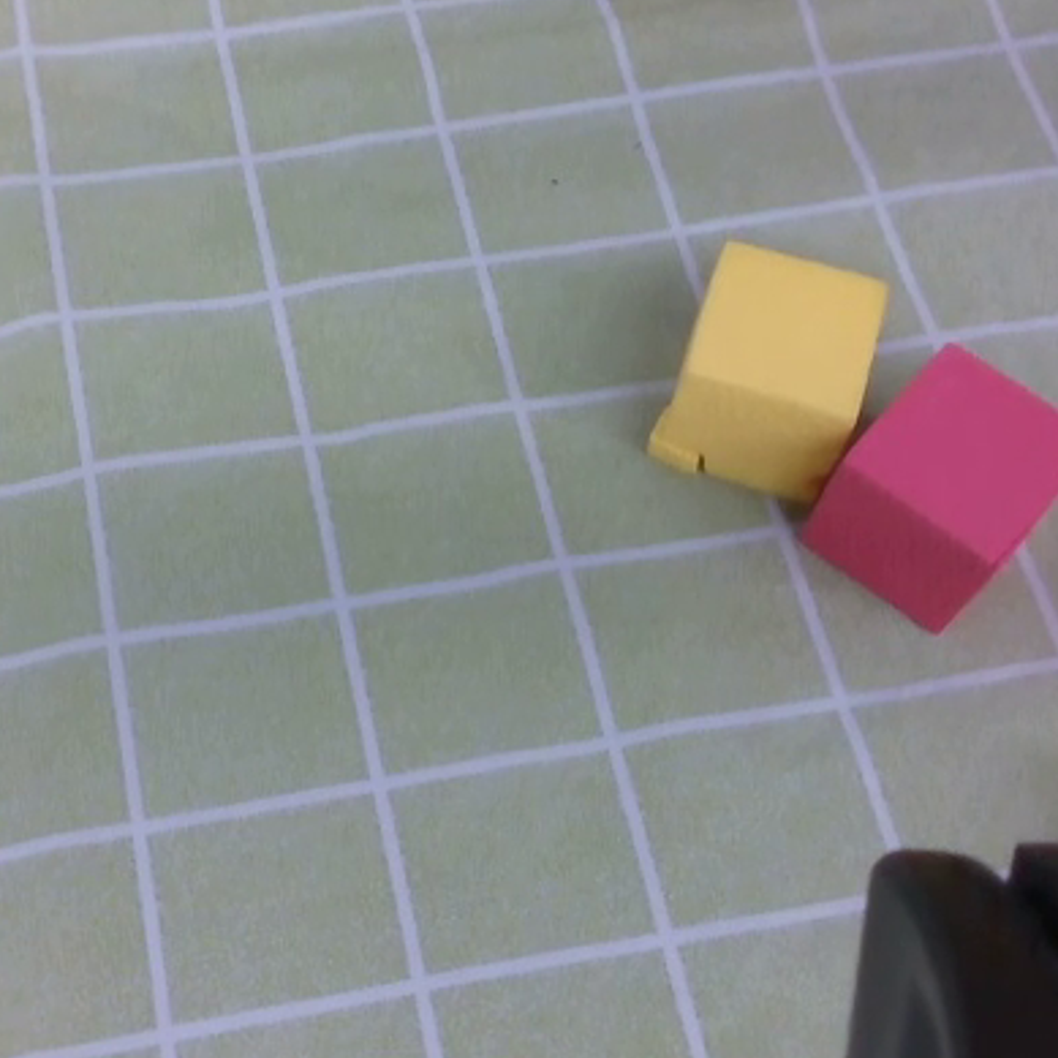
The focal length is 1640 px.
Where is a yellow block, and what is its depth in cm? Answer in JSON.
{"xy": [771, 376], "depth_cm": 33.5}
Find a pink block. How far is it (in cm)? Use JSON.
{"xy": [945, 480], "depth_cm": 32.4}
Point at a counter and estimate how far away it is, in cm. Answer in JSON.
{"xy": [28, 561], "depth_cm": 35.7}
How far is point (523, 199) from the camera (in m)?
0.401
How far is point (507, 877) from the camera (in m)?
0.325
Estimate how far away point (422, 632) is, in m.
0.349
